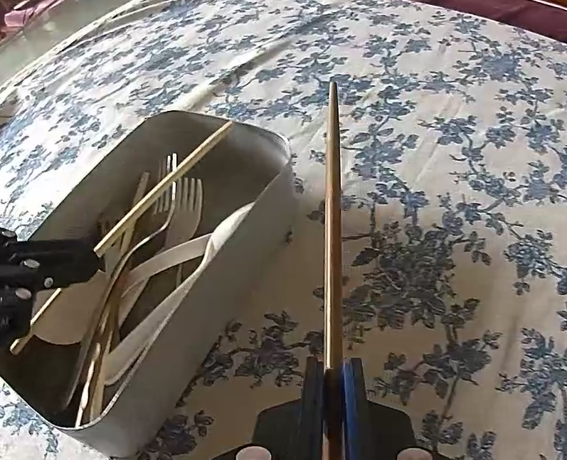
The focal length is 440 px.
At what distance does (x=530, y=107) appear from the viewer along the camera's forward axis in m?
0.36

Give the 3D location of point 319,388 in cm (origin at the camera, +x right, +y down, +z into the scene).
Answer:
(0.8, 3.9, 10.4)

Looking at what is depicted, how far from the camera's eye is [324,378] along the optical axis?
109mm

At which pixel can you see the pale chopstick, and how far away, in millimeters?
[175,174], 268 millimeters

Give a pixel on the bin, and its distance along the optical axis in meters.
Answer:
(265, 241), 0.257 meters

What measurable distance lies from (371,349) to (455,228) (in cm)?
10.6

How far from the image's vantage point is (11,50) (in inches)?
25.73

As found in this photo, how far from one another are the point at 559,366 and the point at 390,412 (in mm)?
173

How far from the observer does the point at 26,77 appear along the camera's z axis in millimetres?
536

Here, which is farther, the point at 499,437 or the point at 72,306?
the point at 72,306

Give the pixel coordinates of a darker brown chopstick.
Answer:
(332,227)

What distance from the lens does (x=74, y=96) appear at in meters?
0.46

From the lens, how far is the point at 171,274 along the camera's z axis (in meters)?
0.26

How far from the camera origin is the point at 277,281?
0.865ft

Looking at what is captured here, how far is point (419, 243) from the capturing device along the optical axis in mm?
270

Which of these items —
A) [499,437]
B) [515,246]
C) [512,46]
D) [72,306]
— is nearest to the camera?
[499,437]

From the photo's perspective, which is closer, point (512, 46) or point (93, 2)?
point (512, 46)

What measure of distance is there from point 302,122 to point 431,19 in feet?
0.95

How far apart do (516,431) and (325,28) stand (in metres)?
0.47

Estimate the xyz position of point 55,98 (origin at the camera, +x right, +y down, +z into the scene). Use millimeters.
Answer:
(-280, -162, 465)
